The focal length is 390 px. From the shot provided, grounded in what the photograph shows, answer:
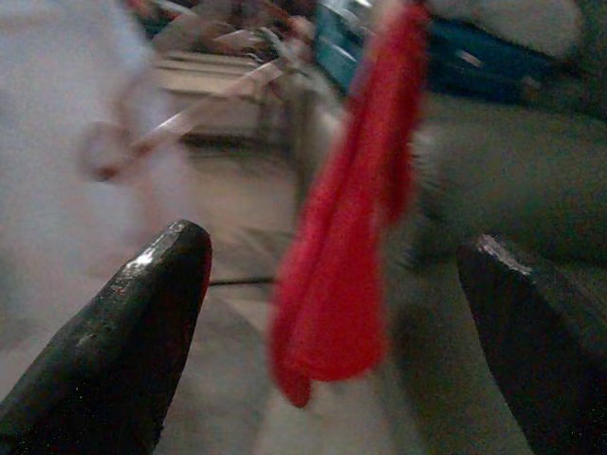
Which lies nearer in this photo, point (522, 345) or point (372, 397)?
point (522, 345)

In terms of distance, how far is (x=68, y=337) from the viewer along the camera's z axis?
60mm

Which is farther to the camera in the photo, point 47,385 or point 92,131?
point 92,131

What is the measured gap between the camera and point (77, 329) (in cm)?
6.1

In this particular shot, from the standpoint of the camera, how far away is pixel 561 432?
66 mm

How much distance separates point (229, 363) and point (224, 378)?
35 millimetres

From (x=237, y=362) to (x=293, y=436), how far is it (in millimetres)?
193

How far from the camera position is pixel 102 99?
36.3 cm

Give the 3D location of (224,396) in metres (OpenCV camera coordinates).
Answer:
(-0.162, 0.358, 0.795)

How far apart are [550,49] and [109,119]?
0.900 metres

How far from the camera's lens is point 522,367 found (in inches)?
2.97

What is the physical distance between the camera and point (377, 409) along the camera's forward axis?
81.7 cm

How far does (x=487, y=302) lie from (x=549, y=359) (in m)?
0.020

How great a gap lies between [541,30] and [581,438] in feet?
3.207

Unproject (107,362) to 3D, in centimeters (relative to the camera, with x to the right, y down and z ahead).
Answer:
(-2.9, 2.1, 5.8)

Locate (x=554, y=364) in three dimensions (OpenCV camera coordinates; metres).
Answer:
(0.044, 0.025, 0.067)

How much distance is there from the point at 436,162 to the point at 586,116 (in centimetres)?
58.8

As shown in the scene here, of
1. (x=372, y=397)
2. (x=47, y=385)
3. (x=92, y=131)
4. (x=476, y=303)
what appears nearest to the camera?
(x=47, y=385)

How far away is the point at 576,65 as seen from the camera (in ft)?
2.811

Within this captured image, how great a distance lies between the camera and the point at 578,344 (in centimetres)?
6.2

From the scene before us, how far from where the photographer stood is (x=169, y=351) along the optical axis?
7.5cm

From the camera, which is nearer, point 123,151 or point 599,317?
point 599,317

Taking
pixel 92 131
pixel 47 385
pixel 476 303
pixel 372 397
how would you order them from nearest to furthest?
1. pixel 47 385
2. pixel 476 303
3. pixel 92 131
4. pixel 372 397
